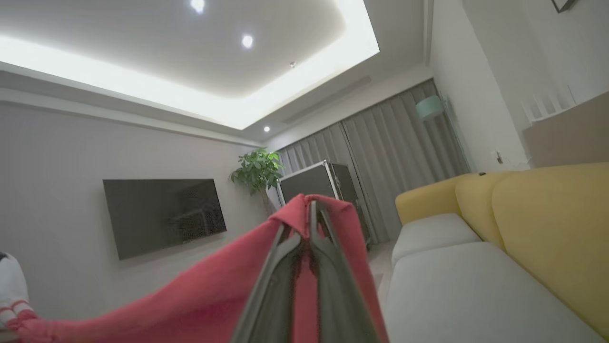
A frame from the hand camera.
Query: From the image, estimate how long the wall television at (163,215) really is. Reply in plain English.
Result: The true length of the wall television at (163,215), not its pixel size, is 1.18 meters.
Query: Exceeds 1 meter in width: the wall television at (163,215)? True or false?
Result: false
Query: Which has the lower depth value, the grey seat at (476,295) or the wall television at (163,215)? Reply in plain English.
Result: In this photo, of the grey seat at (476,295) and the wall television at (163,215), the one closer to the camera is the grey seat.
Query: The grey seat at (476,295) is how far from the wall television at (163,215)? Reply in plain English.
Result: The estimated distance from the grey seat at (476,295) to the wall television at (163,215) is 2.53 meters.
